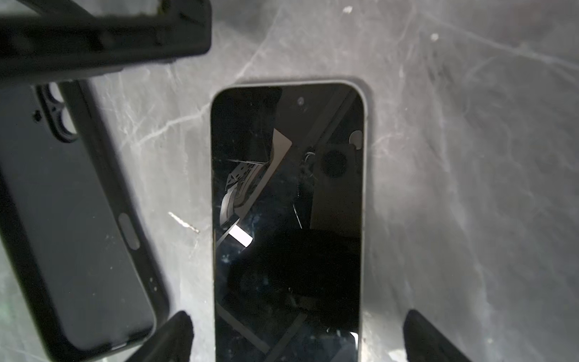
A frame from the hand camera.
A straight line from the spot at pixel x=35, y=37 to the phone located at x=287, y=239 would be 10 cm long.
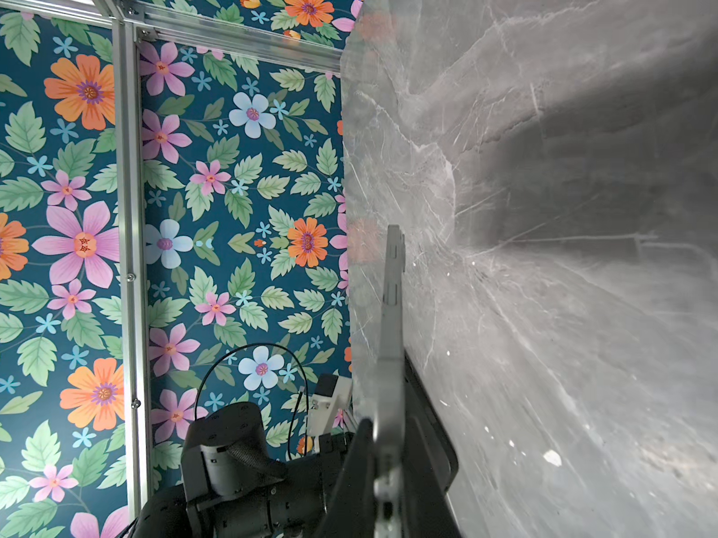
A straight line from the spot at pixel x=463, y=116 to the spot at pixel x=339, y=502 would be 27 cm long.
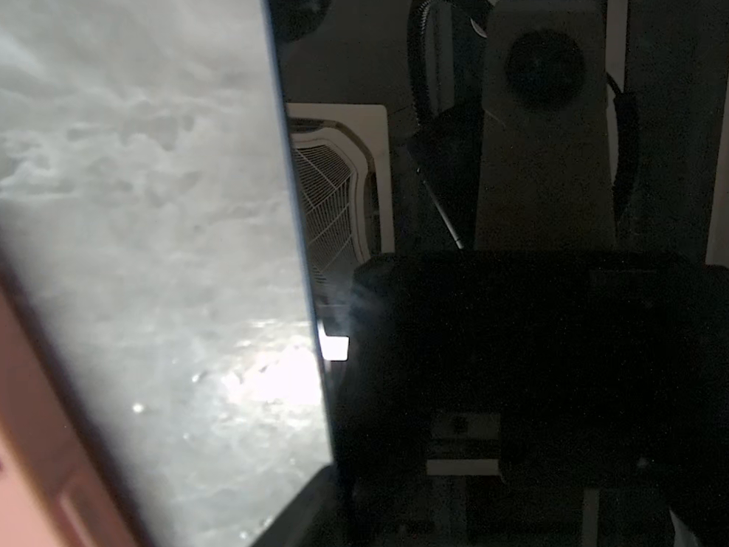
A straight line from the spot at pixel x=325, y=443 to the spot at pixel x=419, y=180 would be 5 cm long.
